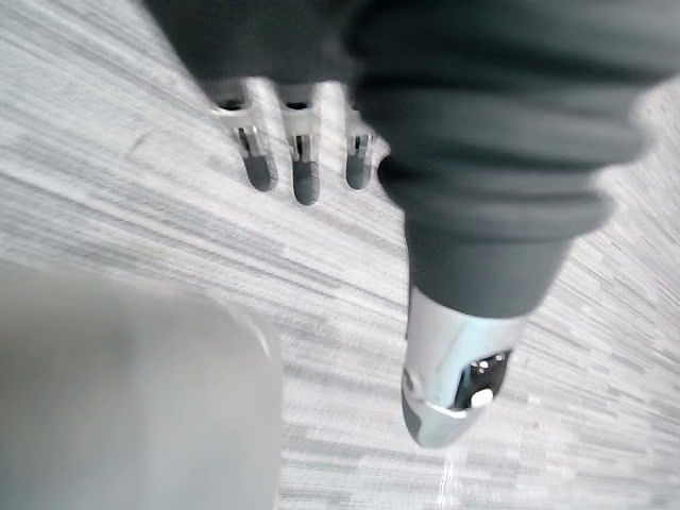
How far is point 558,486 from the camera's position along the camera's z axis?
0.899m

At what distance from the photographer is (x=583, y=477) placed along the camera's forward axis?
963 millimetres

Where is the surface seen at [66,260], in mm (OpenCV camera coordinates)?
(-360, -2, 411)

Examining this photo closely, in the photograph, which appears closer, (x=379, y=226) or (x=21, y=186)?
(x=21, y=186)

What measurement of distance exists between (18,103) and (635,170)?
1912mm

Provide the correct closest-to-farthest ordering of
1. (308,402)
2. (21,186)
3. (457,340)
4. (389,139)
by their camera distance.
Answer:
(389,139) → (457,340) → (21,186) → (308,402)

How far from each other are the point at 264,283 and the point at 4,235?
320 millimetres

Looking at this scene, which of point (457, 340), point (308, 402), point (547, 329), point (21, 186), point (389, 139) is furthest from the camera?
point (547, 329)

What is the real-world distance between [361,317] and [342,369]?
0.338ft

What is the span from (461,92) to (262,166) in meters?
0.157

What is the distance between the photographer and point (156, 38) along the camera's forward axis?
48.5cm

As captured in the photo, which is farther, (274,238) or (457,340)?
(274,238)

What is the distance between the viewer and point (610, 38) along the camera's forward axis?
0.132 feet

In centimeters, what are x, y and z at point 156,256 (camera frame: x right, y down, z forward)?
(-27.4, -0.9, 46.1)

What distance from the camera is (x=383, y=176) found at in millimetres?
68

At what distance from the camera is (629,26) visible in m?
0.040

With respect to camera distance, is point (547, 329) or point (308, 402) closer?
point (308, 402)

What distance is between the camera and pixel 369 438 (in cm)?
61.2

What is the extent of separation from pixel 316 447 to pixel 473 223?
0.604 metres

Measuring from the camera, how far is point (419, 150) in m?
0.057

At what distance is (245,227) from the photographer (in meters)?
0.527

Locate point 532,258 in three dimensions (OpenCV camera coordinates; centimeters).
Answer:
(3.8, -0.1, 6.5)

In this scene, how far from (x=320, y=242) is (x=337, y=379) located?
0.254m
